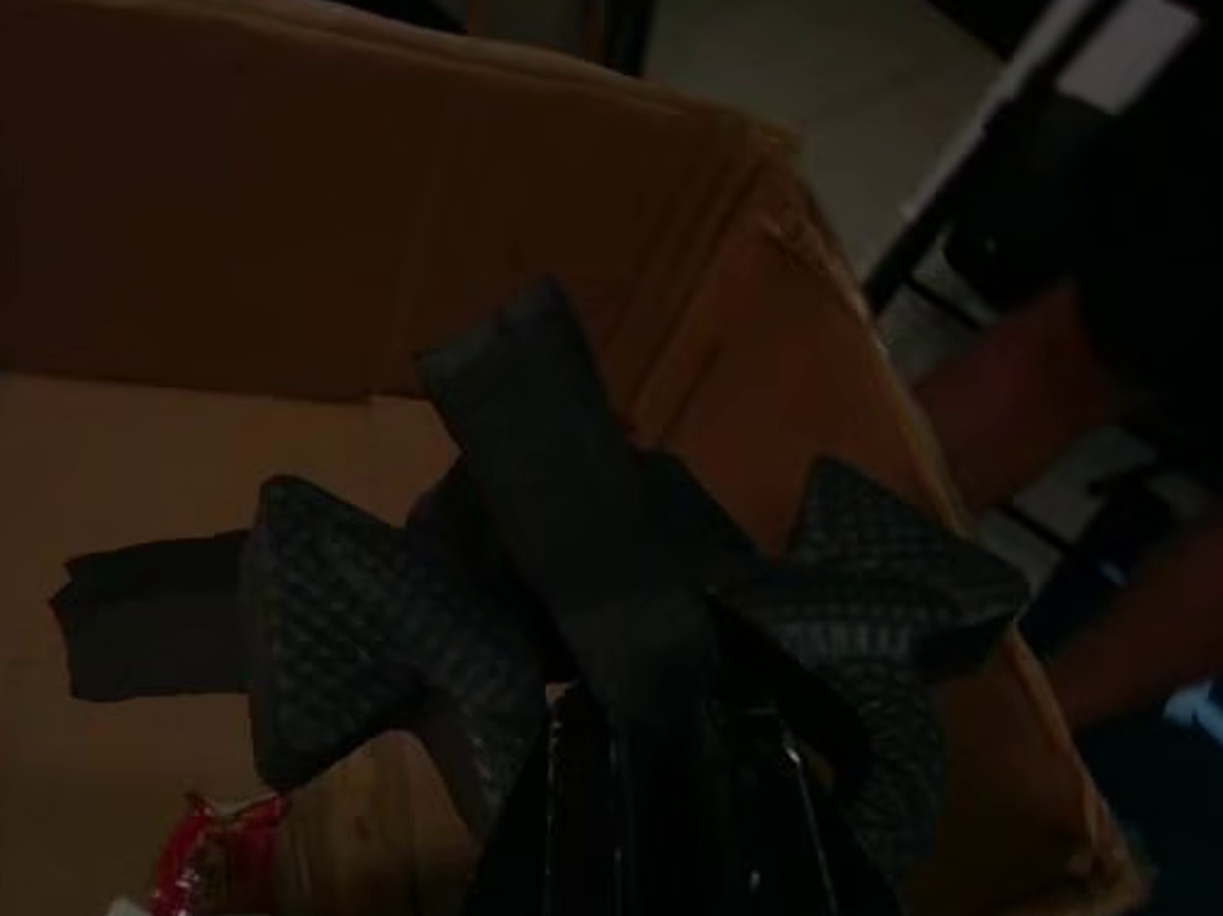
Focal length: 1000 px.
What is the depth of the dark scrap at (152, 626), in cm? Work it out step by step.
Real size ≈ 2.3 cm
Endpoints: (146, 544), (158, 695)
Size in pixels = √((158 − 146)² + (695 − 544)²) = 151 px
Distance = focal length × real size ÷ size in pixels = 1000 × 2.3 ÷ 151 = 15.2 cm
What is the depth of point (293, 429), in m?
0.42
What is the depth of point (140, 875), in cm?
28.7
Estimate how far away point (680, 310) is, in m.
0.41
